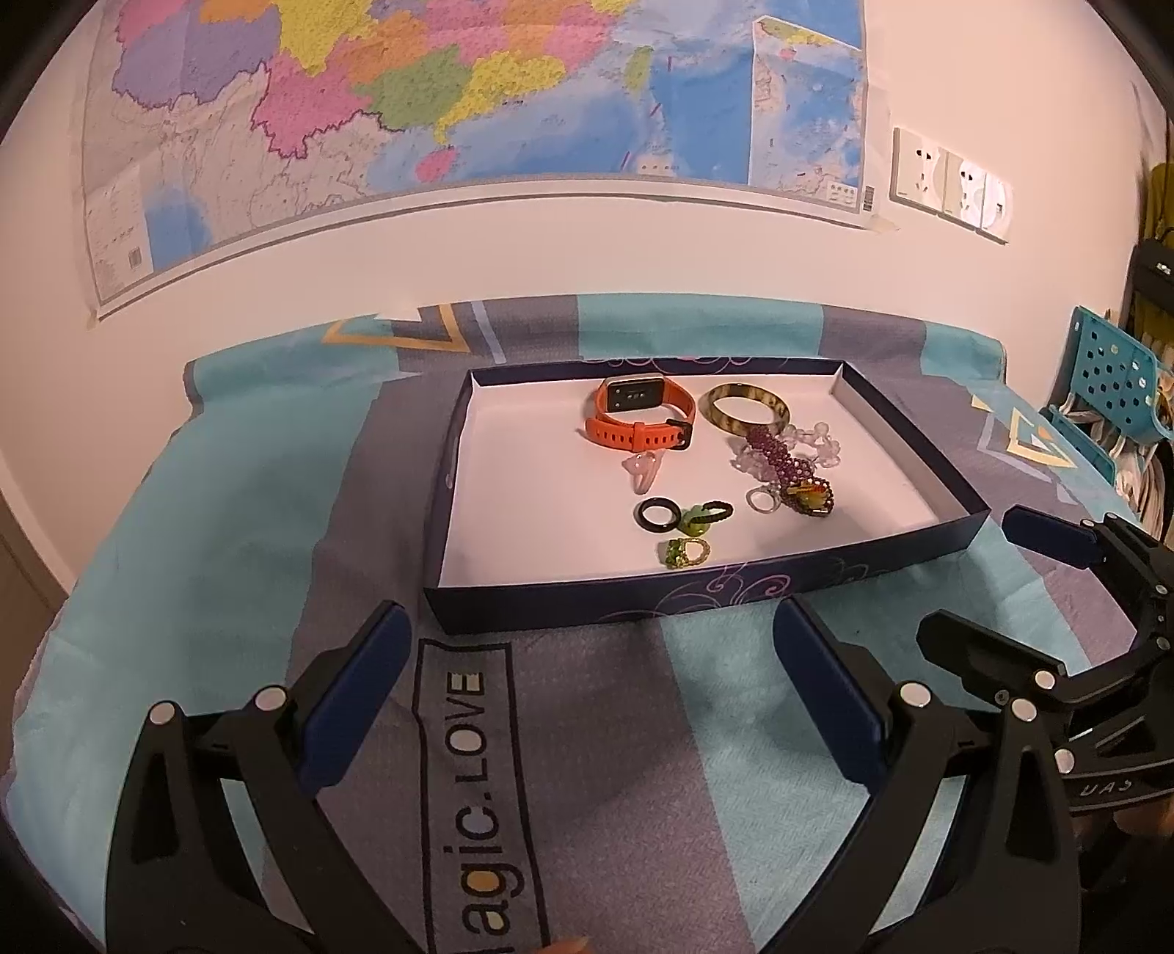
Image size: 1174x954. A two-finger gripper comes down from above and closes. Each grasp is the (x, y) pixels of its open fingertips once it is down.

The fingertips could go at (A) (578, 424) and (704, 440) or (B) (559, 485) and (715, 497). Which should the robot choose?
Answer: A

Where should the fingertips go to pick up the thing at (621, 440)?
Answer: [[574, 425], [707, 444]]

